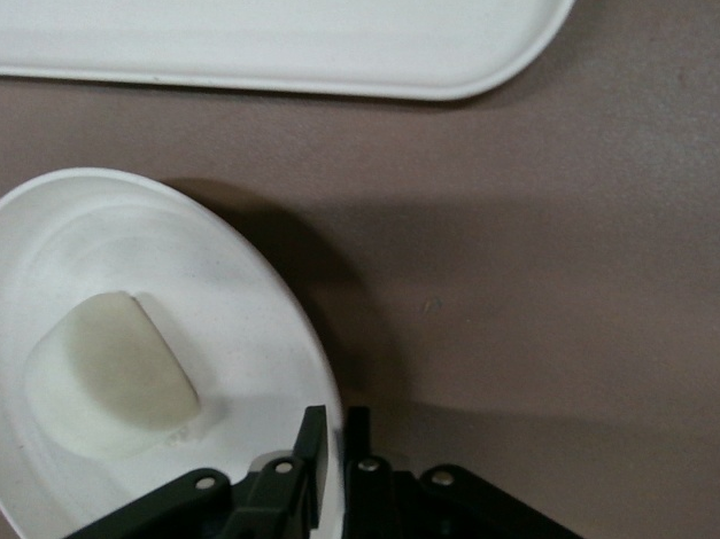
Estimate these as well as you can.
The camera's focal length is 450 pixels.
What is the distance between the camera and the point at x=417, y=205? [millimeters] 149 mm, roughly.
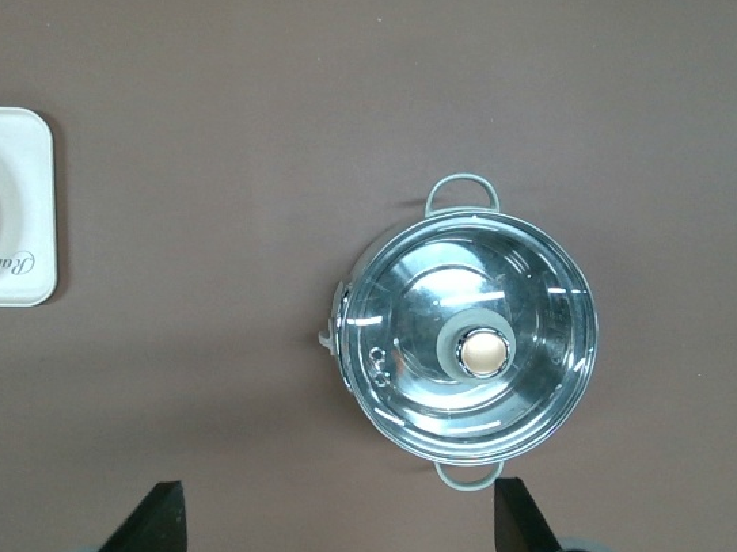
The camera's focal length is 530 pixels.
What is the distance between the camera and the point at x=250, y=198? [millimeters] 606 mm, roughly.
